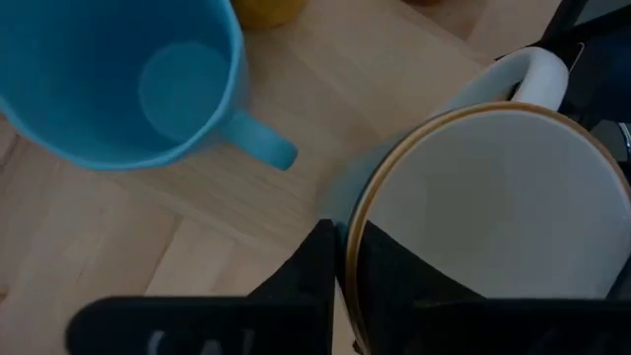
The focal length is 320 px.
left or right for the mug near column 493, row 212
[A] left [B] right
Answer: [B] right
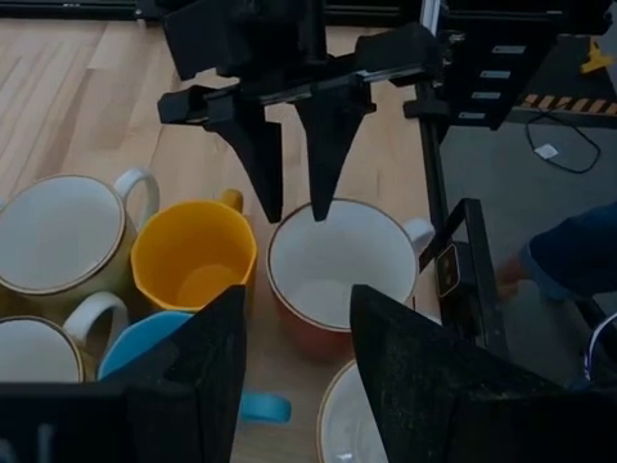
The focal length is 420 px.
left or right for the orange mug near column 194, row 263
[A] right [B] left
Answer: [B] left
